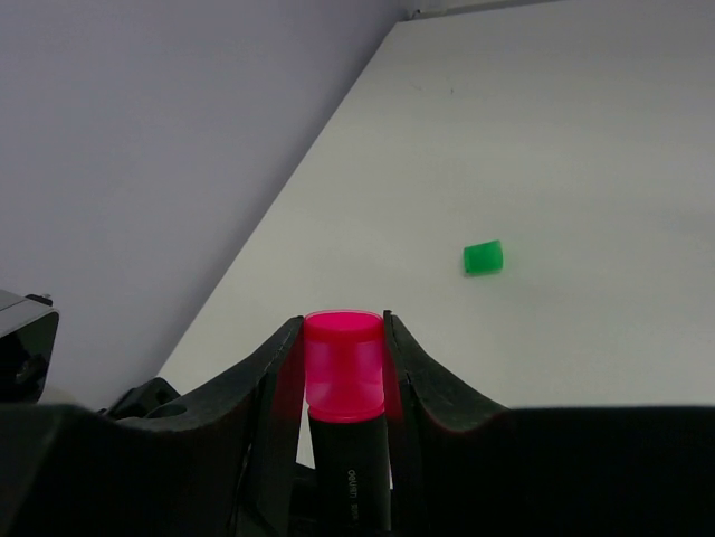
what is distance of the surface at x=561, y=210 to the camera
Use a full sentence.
The surface at x=561, y=210 is at a depth of 35.8 centimetres.
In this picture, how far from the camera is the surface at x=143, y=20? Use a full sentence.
The camera sees the surface at x=143, y=20 at a depth of 46.0 centimetres.
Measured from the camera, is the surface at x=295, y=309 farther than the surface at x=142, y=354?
No.
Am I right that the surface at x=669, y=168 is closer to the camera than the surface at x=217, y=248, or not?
Yes.
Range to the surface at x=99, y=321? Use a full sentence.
The surface at x=99, y=321 appears at a camera distance of 52.5 centimetres.
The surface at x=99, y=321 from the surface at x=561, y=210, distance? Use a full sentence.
A straight line from the surface at x=99, y=321 to the surface at x=561, y=210 would be 51.6 centimetres long.
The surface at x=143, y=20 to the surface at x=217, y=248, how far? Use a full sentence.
The actual distance between the surface at x=143, y=20 and the surface at x=217, y=248 is close to 27.3 centimetres.
